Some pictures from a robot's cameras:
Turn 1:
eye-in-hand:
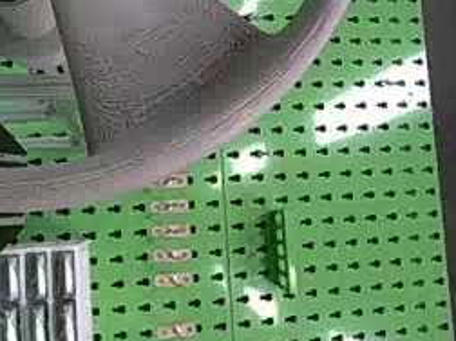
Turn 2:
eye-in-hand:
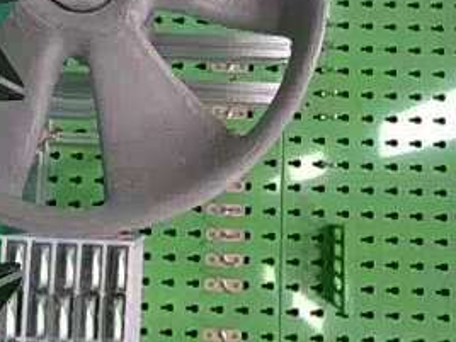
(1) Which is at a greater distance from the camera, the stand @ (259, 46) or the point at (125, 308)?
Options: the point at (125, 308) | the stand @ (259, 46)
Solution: the point at (125, 308)
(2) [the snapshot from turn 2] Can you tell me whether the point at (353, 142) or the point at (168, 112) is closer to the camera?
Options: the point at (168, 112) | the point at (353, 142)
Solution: the point at (168, 112)
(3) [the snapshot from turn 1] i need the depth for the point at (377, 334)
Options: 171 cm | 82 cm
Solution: 82 cm
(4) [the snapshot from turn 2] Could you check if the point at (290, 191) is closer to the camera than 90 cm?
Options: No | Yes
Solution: Yes
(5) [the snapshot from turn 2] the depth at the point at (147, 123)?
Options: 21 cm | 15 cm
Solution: 21 cm
